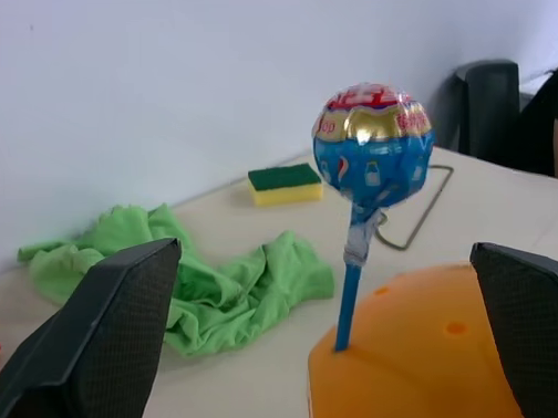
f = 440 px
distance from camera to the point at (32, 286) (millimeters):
460
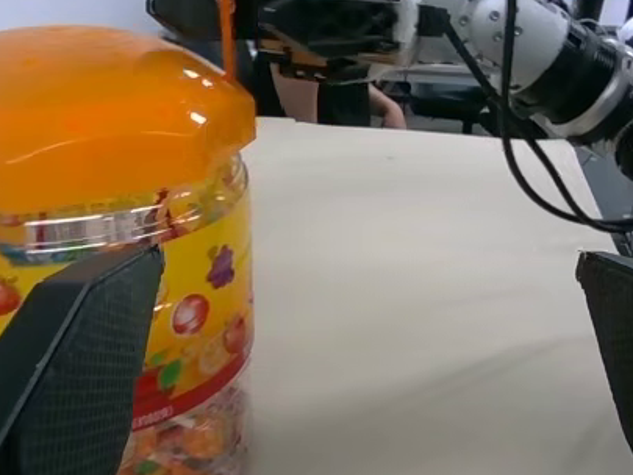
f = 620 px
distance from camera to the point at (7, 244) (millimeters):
188
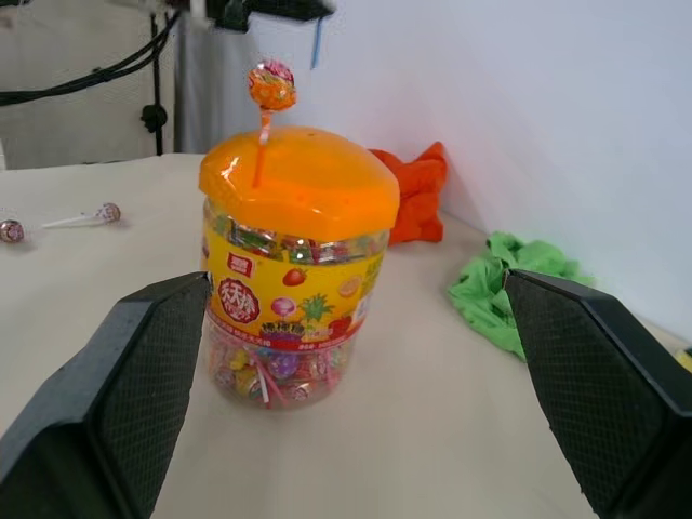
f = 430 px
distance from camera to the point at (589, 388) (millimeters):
69
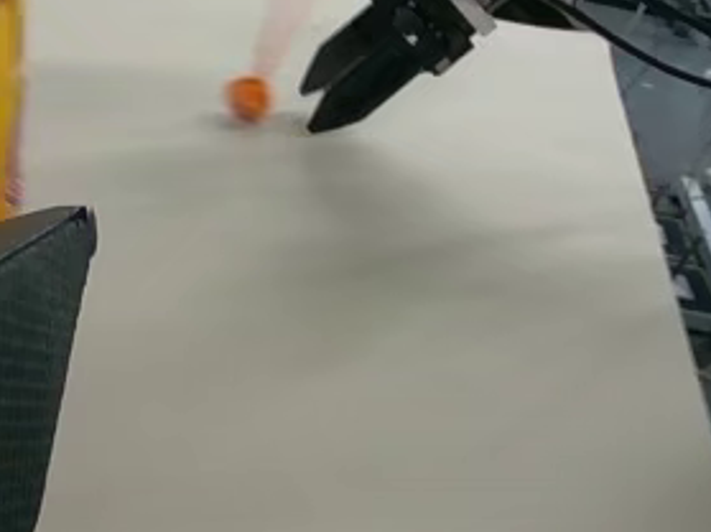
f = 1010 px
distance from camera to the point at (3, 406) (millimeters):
78
